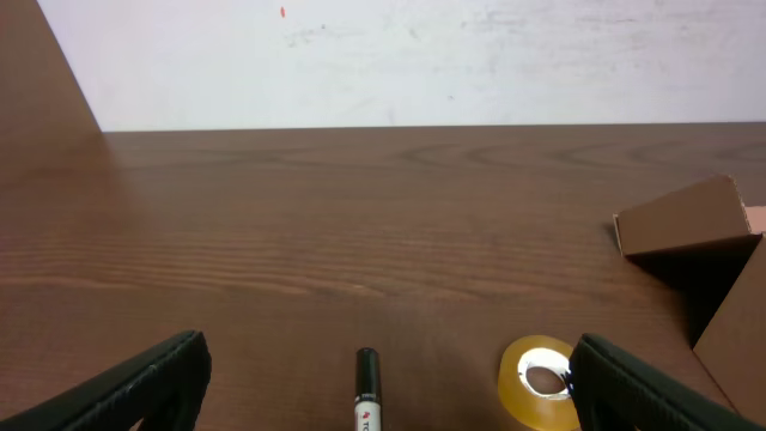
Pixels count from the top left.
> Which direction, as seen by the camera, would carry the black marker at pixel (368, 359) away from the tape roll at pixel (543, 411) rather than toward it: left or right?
Left
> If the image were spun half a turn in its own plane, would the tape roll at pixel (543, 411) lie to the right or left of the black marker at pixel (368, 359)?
Left
